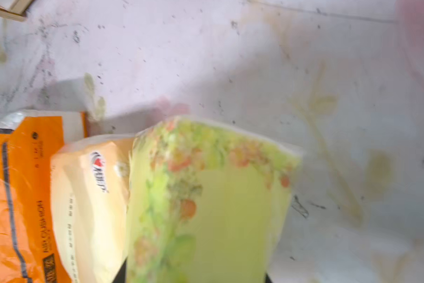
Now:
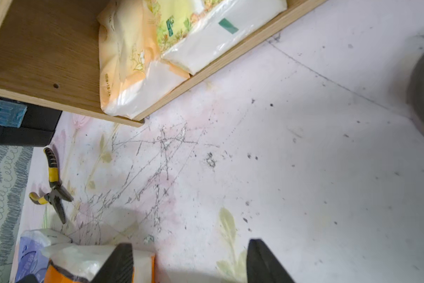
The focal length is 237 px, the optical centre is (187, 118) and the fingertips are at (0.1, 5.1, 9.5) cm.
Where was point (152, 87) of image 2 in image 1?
out of view
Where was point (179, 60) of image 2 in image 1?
out of view
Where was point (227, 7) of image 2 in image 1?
out of view
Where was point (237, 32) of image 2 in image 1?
out of view
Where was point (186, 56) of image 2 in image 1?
out of view
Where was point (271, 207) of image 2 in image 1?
[112, 63]
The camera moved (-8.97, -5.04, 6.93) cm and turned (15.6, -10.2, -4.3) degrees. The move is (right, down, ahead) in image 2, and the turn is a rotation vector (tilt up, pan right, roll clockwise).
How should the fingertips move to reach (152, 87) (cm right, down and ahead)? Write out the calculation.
Same point in image 1: out of view, so can't triangulate
Estimated depth ≈ 22.0 cm
Right of the camera ≈ -3.2 cm
Down from the camera ≈ -2.7 cm
Offset = (right, down, depth) - fingertips = (-3.2, -2.7, 22.0) - (0.1, 5.1, 9.5) = (-3.3, -7.8, 12.5) cm
Between the fingers? no
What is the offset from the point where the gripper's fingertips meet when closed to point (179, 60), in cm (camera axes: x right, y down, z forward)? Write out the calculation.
Same point in image 1: out of view, so can't triangulate
Estimated depth ≈ 19.7 cm
Right of the camera ≈ -0.7 cm
Down from the camera ≈ -4.5 cm
Offset = (right, down, depth) - fingertips = (-0.7, -4.5, 19.7) - (0.1, 5.1, 9.5) = (-0.8, -9.6, 10.2) cm
Between the fingers? no
